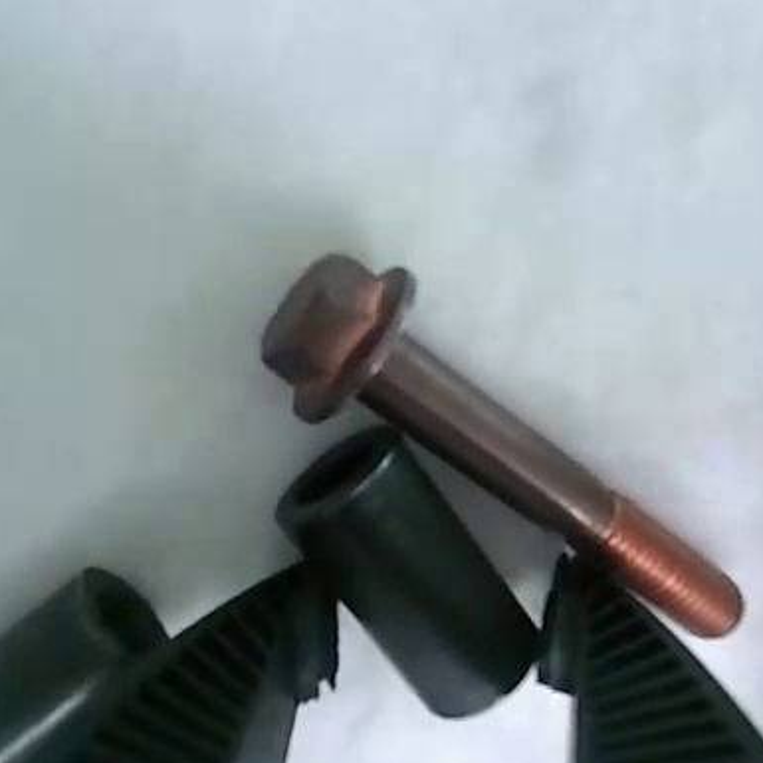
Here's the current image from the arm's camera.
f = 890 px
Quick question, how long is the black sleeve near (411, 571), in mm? about 38mm
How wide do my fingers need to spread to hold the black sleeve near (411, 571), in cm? about 1.7cm
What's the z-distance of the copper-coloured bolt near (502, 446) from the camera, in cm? about 11.1cm
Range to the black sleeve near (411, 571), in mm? about 107mm
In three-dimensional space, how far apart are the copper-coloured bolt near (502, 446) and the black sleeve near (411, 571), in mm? about 19mm
